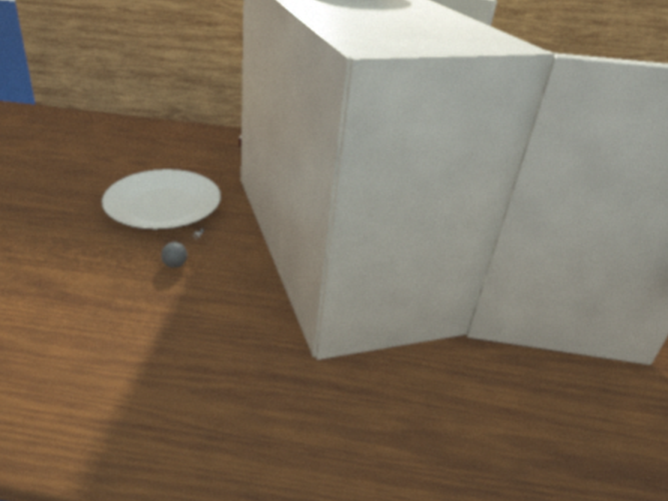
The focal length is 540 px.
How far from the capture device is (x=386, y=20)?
0.64 metres

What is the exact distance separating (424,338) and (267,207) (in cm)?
31.5

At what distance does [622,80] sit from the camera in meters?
0.56

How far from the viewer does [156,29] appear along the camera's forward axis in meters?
1.39

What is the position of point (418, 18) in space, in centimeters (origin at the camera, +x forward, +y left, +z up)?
(65.5, -10.2, 28.3)

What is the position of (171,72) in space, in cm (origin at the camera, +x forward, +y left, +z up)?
(145.7, 45.4, 49.8)

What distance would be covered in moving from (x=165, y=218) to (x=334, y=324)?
0.41m

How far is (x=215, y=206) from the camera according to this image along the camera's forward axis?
0.95 meters

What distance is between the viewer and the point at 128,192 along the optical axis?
98.1cm

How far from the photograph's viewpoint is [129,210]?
942mm

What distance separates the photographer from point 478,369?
0.74 meters

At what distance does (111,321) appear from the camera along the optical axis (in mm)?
728

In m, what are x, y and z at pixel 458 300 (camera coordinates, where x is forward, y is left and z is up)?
(0.741, -0.162, -0.065)

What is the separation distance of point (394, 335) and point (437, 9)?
0.43 m

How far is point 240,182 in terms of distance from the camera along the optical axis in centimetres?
107.5

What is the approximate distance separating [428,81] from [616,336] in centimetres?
44.8

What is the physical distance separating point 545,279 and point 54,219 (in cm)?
77.6

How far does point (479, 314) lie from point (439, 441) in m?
0.19
